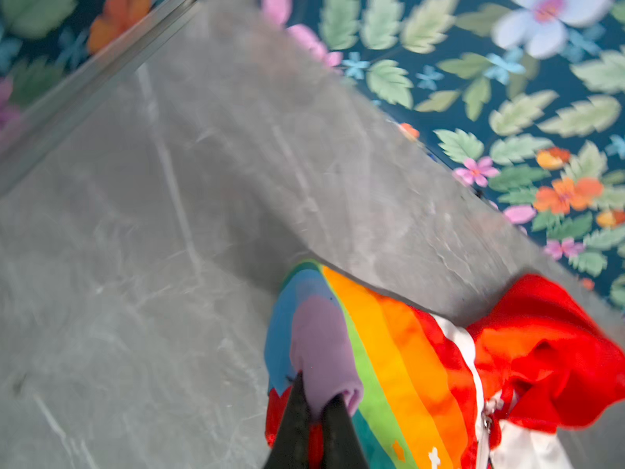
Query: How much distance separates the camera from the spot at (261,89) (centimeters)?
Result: 30.7
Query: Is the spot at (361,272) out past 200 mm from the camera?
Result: yes
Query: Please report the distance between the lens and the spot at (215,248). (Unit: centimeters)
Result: 24.0
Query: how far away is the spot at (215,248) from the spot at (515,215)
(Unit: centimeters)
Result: 51.9
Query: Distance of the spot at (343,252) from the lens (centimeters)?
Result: 29.4
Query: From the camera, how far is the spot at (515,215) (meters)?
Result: 0.470
